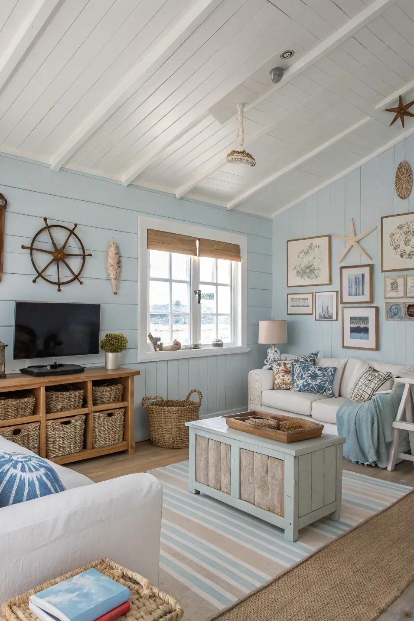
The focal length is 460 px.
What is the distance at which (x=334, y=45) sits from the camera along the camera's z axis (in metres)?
3.28

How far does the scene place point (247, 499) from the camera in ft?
9.28

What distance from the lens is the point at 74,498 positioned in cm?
141

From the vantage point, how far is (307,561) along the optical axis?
2.34 metres

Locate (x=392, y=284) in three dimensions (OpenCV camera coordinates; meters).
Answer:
(1.94, -0.27, 4.84)

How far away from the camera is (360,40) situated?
343cm

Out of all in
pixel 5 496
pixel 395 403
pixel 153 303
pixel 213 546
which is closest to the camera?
pixel 5 496

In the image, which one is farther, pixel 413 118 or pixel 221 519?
pixel 413 118

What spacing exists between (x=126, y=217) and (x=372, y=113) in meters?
2.53

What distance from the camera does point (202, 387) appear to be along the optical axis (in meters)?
5.19

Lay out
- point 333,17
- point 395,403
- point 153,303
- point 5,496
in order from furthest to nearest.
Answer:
point 153,303 > point 395,403 > point 333,17 > point 5,496

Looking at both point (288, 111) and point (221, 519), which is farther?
point (288, 111)

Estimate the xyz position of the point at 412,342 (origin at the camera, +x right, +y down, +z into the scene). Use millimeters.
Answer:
(2088, 327, 4704)

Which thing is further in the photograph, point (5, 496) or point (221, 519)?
point (221, 519)

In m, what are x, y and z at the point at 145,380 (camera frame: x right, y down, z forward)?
(-0.61, 0.70, 4.64)

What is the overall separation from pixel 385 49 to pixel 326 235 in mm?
2194

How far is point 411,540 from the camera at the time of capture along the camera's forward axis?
101 inches

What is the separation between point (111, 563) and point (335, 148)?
4.56 m

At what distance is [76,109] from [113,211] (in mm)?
1145

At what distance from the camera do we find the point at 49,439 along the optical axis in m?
3.63

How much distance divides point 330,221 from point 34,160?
3.31 m

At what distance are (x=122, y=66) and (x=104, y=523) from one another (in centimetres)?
282

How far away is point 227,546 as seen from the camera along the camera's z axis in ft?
8.26
